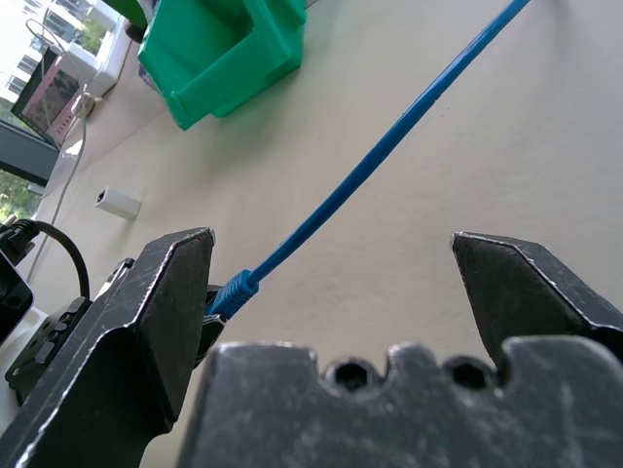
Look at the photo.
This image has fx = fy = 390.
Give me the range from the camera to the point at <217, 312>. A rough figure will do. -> 16 cm
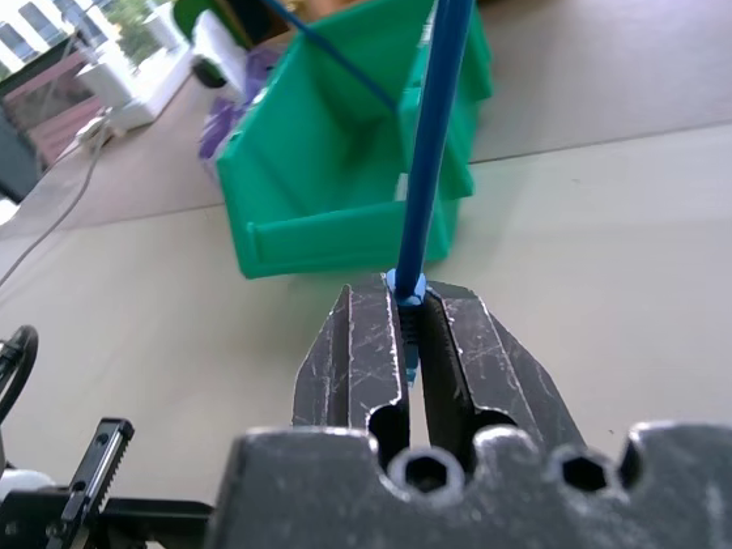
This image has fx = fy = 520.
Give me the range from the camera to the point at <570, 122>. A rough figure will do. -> 28 cm
